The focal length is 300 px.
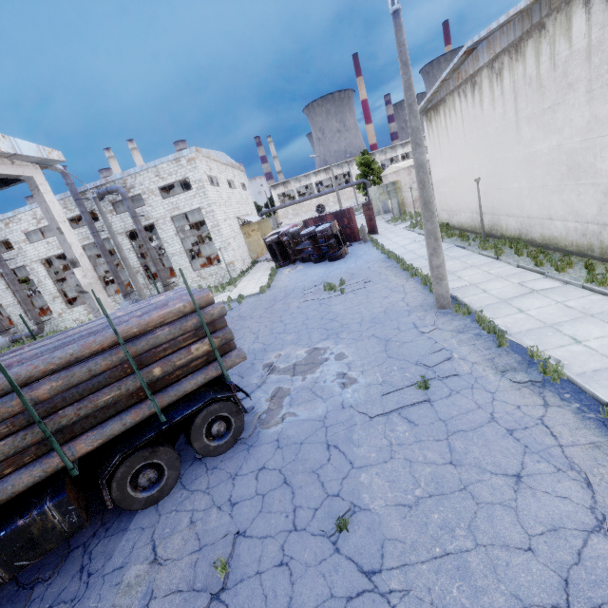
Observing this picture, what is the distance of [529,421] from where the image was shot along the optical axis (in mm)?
5434

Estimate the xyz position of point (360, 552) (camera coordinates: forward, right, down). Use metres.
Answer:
(4.29, 0.80, 3.50)

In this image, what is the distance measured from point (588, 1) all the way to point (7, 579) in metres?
18.3

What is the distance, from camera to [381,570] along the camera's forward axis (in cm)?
402

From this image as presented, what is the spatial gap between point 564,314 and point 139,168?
2917 centimetres

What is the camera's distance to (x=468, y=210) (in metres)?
18.4

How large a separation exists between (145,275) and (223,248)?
8079 mm

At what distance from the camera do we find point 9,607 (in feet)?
16.4

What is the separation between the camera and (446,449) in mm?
5395

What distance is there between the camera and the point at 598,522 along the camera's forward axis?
3812 mm

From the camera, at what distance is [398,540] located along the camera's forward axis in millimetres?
4289

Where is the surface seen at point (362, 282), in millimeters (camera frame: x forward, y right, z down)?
(15867, 3049, -1116)

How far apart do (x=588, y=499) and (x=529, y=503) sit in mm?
713

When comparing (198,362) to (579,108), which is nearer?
(198,362)

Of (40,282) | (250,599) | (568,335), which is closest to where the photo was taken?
(250,599)

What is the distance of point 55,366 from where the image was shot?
484 centimetres

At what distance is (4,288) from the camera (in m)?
29.4

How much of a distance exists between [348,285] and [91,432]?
12.8 metres

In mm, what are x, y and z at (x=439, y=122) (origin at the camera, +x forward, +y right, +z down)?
(19078, 8496, -11417)

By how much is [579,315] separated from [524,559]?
22.0 feet

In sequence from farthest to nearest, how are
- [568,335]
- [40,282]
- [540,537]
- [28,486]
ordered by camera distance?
[40,282] > [568,335] > [28,486] > [540,537]

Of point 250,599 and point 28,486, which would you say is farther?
point 28,486

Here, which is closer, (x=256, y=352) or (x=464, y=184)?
(x=256, y=352)
